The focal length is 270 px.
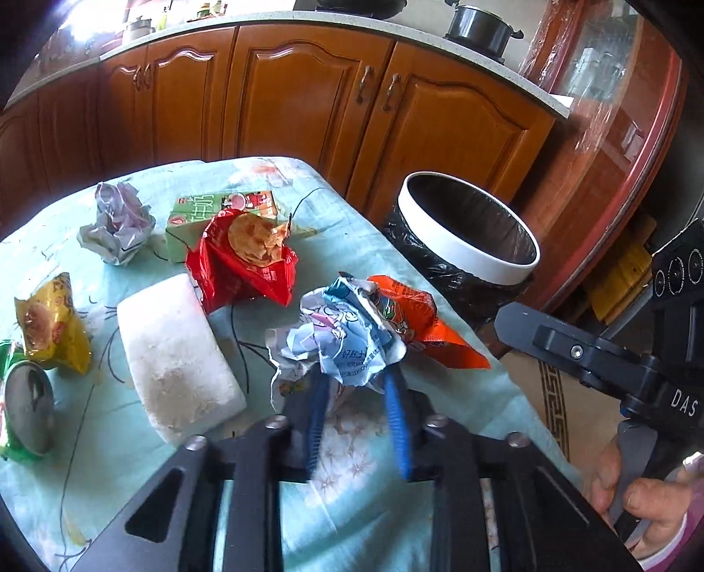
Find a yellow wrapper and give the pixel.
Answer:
(49, 326)

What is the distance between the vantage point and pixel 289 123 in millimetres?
639

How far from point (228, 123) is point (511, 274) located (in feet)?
2.844

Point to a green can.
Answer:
(22, 396)

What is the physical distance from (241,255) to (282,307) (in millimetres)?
47

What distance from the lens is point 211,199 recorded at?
0.643 ft

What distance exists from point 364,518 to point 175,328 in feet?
0.447

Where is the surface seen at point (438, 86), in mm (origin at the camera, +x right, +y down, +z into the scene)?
(204, -524, 488)

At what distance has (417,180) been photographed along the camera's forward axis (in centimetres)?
35.0

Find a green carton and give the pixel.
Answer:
(211,211)

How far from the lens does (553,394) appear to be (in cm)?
83.5

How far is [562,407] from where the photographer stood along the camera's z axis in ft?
2.625

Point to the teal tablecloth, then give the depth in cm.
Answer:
(361,484), 11.7 cm

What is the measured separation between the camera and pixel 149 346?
4.30 inches

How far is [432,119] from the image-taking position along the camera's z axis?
55.9 cm

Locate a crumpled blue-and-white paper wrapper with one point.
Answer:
(339, 335)

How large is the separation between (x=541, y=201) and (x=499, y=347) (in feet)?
1.422

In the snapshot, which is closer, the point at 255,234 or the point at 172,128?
the point at 255,234

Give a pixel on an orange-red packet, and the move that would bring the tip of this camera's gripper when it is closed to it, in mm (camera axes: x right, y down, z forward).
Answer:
[418, 317], offset (35, -26, 16)

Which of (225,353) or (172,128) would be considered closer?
(225,353)

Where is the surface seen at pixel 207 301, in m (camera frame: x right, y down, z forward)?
(-0.083, 0.000, 0.138)

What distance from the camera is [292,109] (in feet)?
1.983

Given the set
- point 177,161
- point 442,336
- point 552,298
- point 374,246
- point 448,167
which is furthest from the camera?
point 177,161
